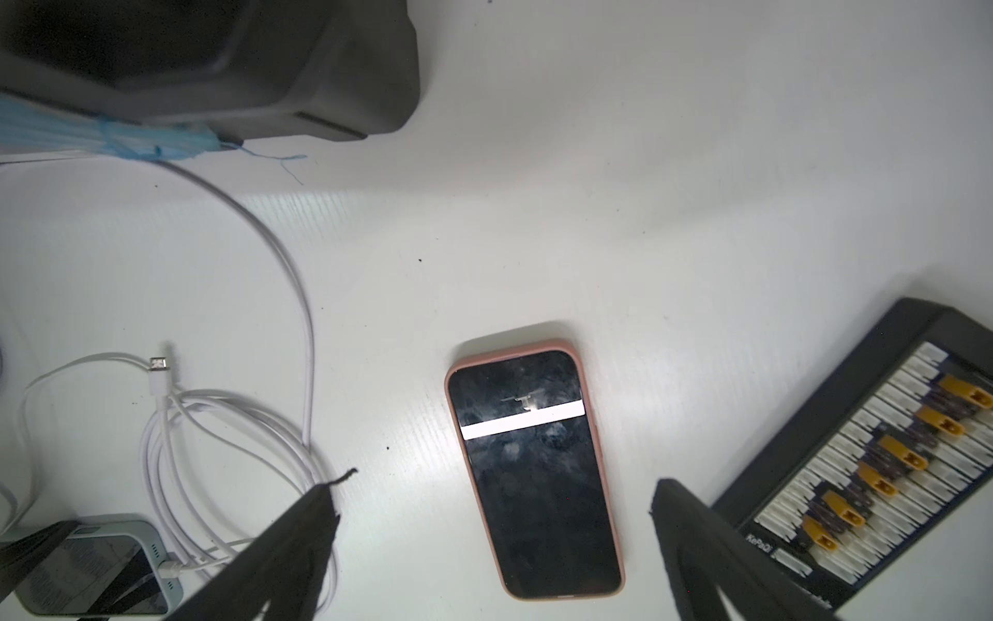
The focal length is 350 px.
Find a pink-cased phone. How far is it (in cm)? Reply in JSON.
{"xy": [538, 484], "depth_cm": 19.5}
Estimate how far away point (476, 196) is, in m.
0.176
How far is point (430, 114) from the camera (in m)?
0.171
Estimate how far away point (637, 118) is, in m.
0.159
